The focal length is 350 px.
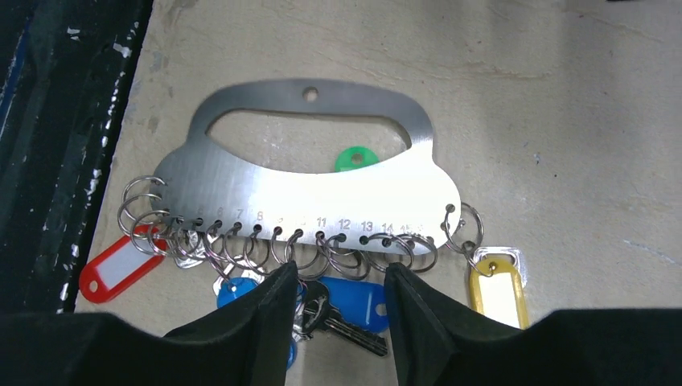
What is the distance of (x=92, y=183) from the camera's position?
0.592 feet

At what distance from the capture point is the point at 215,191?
6.88 inches

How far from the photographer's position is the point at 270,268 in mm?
168

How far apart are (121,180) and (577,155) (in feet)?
0.751

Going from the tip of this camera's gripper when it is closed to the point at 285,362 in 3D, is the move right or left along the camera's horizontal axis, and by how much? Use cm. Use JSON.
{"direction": "left", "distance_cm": 1.9}

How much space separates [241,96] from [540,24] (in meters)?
0.159

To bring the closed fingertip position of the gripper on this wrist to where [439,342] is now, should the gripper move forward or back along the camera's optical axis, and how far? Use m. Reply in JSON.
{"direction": "back", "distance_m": 0.079}

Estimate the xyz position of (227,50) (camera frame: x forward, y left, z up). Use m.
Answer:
(0.190, 0.066, 0.081)

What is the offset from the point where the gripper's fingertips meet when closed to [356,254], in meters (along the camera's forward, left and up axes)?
(0.016, -0.006, -0.001)

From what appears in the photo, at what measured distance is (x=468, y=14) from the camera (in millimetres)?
182

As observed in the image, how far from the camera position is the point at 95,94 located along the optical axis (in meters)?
0.188

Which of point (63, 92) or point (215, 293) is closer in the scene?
point (215, 293)

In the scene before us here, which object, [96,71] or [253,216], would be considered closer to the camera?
[253,216]

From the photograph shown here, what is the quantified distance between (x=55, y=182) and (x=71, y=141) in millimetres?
23

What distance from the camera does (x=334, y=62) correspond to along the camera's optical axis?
0.601 ft

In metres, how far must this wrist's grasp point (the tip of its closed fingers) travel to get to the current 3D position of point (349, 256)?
0.017

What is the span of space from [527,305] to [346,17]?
17.0 centimetres

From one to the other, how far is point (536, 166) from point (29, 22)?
11.21 inches

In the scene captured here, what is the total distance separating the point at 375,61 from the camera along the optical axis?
0.181 meters

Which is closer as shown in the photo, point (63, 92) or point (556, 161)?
point (556, 161)

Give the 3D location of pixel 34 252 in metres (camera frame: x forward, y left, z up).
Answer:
(0.175, 0.159, -0.028)

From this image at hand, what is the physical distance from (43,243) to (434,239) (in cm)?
19.6

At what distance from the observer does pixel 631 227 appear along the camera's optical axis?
15.7 cm

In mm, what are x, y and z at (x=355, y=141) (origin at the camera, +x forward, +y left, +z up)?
(175, -4, 28)

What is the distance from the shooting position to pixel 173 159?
0.593 feet
